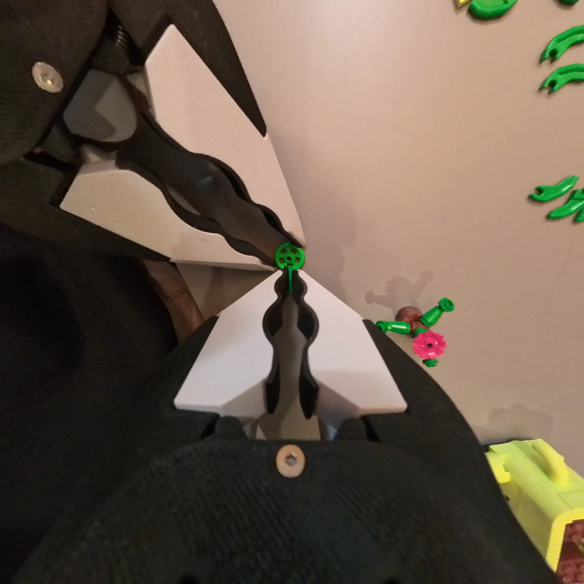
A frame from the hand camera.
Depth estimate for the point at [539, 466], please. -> about 5.7 inches
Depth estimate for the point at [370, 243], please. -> about 5.8 inches
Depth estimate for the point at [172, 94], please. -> about 3.1 inches
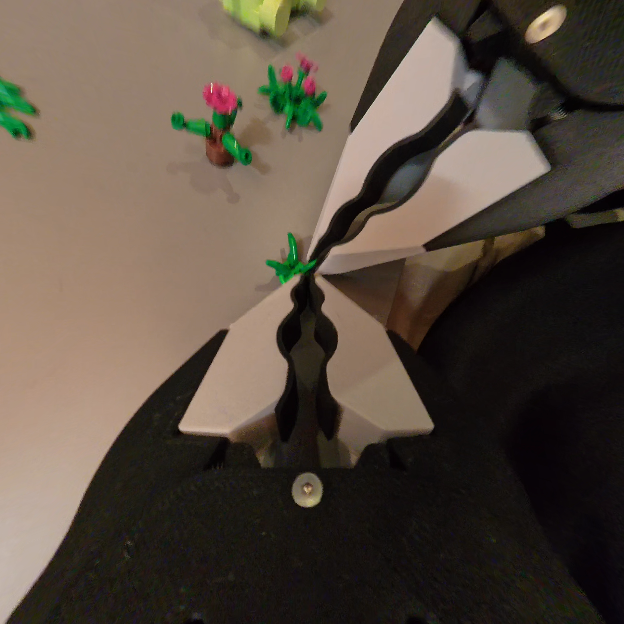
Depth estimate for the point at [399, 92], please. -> about 3.8 inches
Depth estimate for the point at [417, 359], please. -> about 3.4 inches
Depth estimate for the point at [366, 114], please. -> about 4.1 inches
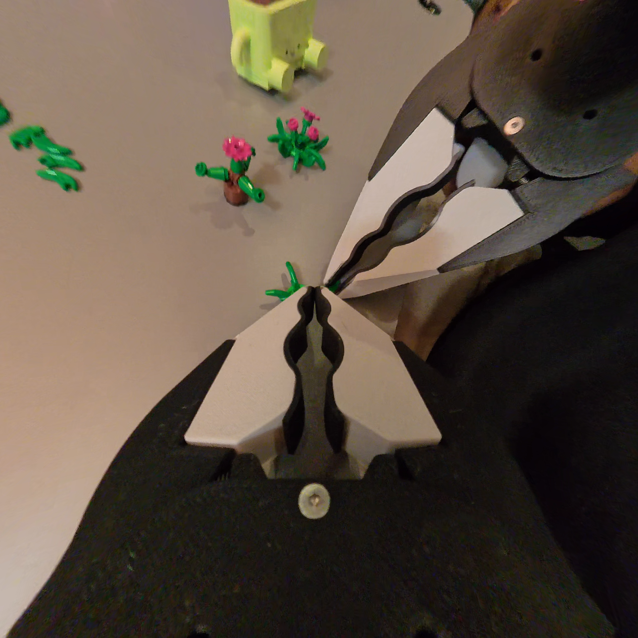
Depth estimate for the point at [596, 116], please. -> about 3.9 inches
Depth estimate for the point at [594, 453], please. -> about 4.9 inches
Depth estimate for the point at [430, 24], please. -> about 13.1 inches
